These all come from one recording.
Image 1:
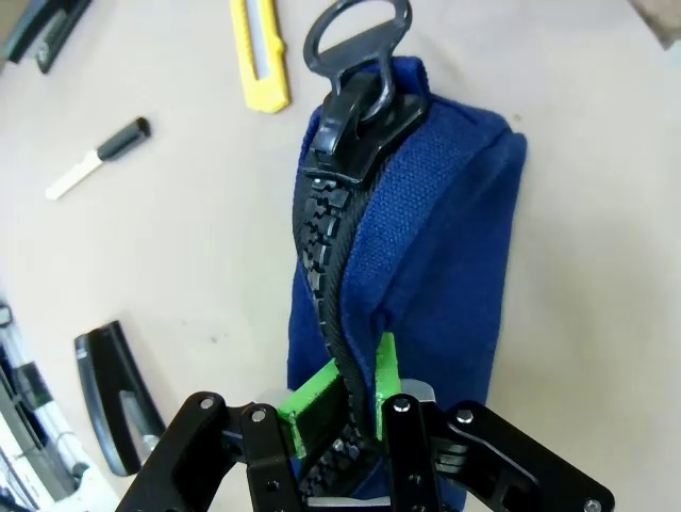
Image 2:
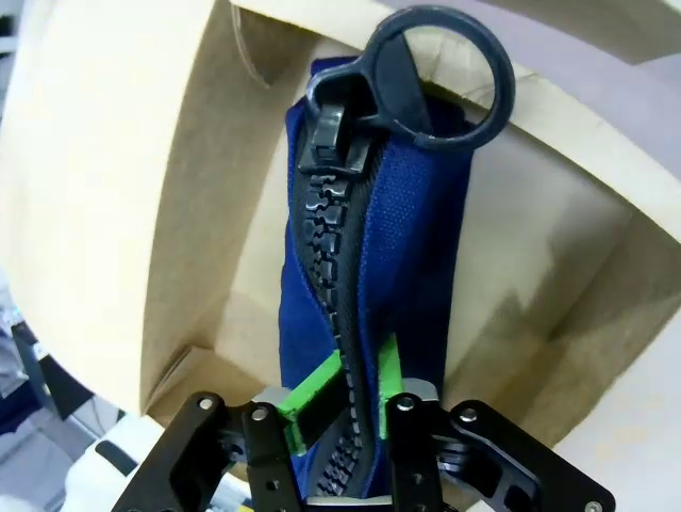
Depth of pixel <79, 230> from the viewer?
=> Approx. 16.3cm.
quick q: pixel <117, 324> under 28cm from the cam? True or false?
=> True.
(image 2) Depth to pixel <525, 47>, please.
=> Approx. 14.8cm.
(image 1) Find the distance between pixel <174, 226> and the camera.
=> Approx. 22.7cm.
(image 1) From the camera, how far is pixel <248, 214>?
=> Approx. 20.8cm.
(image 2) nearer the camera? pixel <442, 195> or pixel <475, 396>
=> Pixel <442, 195>.
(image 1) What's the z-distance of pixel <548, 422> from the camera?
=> Approx. 17.1cm.
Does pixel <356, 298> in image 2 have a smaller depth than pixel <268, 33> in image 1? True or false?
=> True.
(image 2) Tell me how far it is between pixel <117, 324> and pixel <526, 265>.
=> Approx. 21.1cm.
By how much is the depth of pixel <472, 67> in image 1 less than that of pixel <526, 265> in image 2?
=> 2.7cm.
